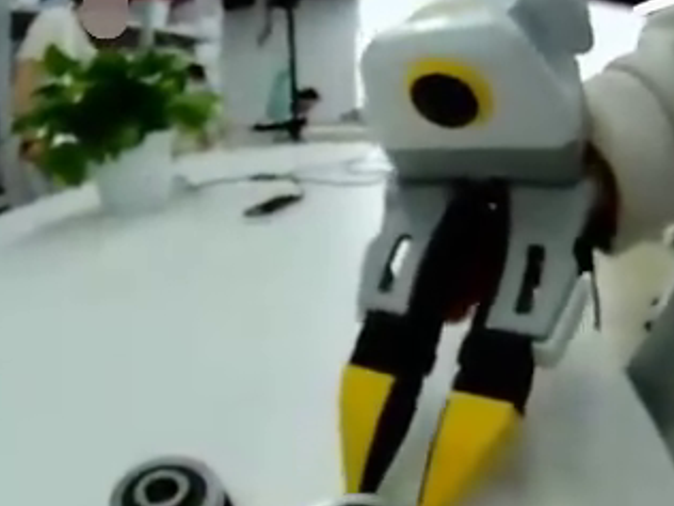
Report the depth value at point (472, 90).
Roughly 131 millimeters from the viewpoint.
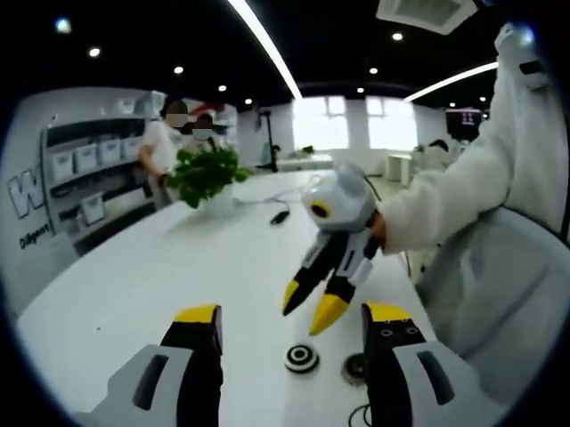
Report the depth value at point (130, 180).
Roughly 1789 millimeters from the viewpoint.
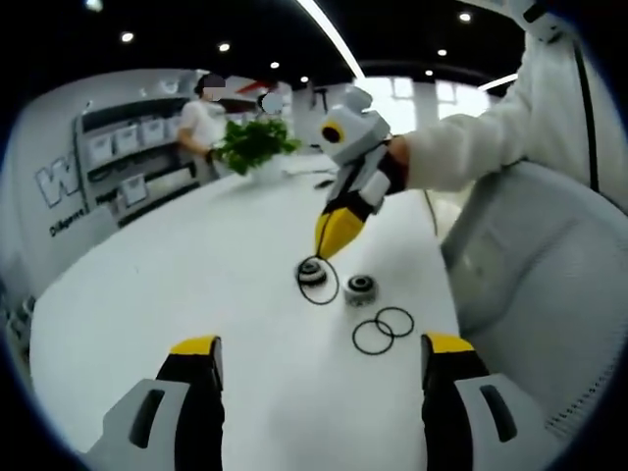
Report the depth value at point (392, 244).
Roughly 343 millimeters from the viewpoint.
